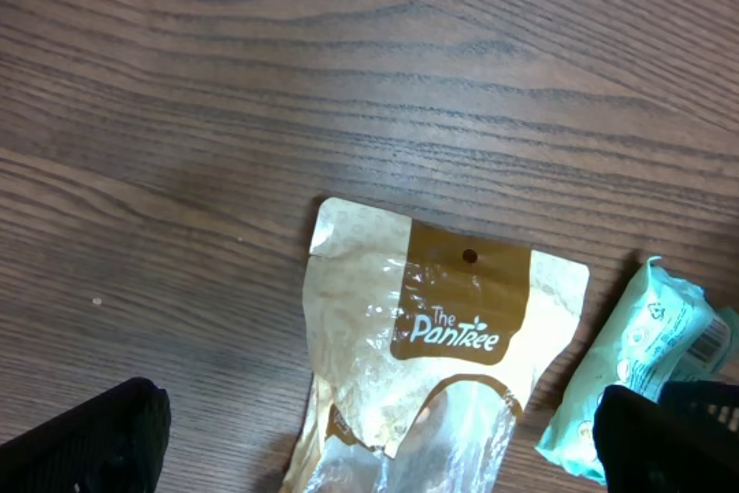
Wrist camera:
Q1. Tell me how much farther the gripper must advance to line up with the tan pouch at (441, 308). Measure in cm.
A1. About 10.3 centimeters.

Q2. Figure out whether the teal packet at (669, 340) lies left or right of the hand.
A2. Looks like right.

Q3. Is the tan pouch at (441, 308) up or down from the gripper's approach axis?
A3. To aim directly at the tan pouch at (441, 308), the end effector must shift, in its own frame, down.

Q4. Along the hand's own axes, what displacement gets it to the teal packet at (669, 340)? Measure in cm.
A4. You'd move 15.6 centimeters right, 7.6 centimeters down and 11.9 centimeters forward.

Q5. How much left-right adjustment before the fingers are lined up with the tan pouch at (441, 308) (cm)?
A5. That's 3.0 centimeters right.

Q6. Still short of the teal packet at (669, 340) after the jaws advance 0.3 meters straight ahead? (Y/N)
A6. N

